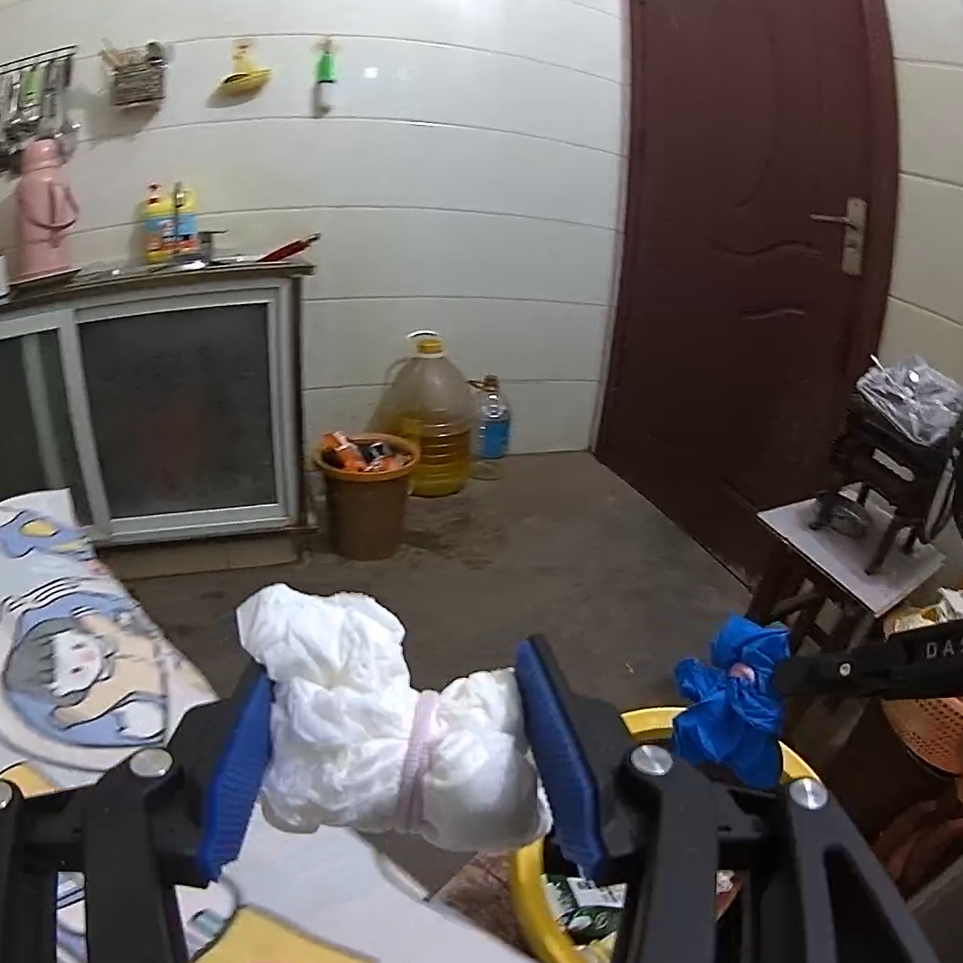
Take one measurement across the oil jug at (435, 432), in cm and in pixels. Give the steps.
Real size ≈ 43.7 cm
Opposite edges: (395, 368), (467, 482)
Size in pixels = √((467 − 395)² + (482 − 368)²) = 135 px
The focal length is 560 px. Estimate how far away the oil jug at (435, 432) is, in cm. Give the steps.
Depth = focal length × real size ÷ size in pixels = 560 × 43.7 ÷ 135 = 181.3 cm
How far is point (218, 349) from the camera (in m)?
1.129
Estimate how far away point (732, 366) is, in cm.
134.8
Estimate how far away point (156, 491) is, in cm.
125.4
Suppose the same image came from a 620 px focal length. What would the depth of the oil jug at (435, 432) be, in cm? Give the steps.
Depth = focal length × real size ÷ size in pixels = 620 × 43.7 ÷ 135 = 200.7 cm
